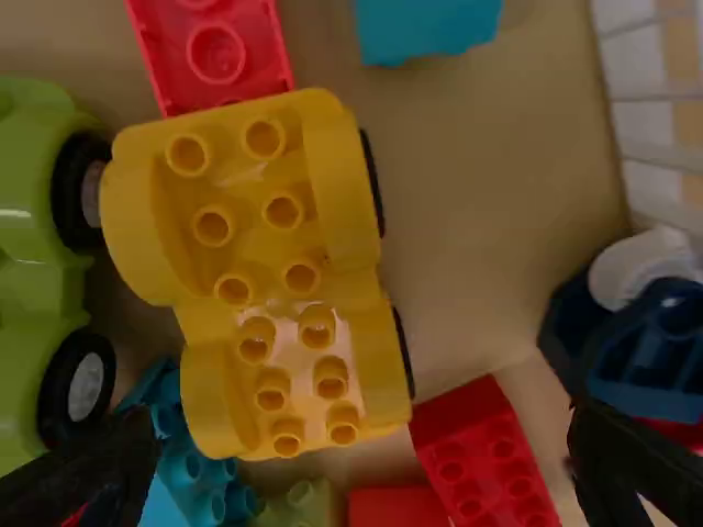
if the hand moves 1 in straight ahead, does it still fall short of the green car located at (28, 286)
No.

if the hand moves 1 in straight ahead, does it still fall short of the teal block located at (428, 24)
Yes.

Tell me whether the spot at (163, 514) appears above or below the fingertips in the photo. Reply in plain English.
The spot at (163, 514) appears below the fingertips in the photo.

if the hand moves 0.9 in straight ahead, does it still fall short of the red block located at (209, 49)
Yes.

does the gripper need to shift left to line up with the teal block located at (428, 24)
No.

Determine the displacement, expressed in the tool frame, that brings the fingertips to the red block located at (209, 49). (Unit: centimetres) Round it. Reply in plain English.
Using the gripper's own axes, the move from the fingertips to the red block located at (209, 49) is 4 cm left, 7 cm up and 4 cm forward.

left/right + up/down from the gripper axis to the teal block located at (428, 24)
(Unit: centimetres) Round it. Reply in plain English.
The in-plane displacement from the gripper axis to the teal block located at (428, 24) amounts to 1 cm right and 8 cm up.

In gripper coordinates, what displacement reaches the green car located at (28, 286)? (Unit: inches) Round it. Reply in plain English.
In the end effector's frame, the offset from the fingertips to the green car located at (28, 286) is 3 in left, 1 in up and 1 in forward.

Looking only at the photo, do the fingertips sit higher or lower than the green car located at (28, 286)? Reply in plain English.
In the photo, the fingertips appear lower than the green car located at (28, 286).

